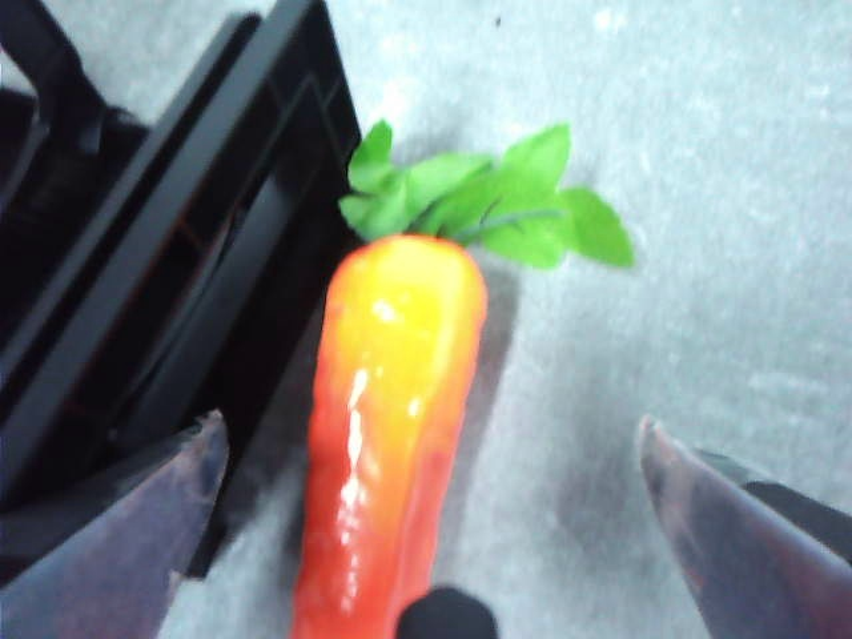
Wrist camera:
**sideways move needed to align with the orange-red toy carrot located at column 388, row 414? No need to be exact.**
1 cm left to line up with the orange-red toy carrot located at column 388, row 414.

